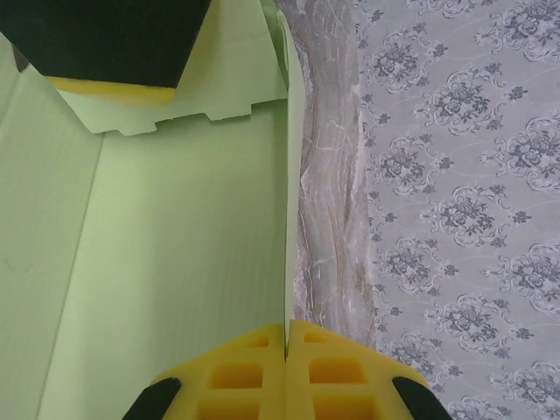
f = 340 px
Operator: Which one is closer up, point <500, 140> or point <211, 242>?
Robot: point <211, 242>
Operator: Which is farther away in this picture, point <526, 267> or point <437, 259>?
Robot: point <437, 259>
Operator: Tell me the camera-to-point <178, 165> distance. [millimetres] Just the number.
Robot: 158
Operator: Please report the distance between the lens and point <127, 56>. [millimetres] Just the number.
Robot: 89
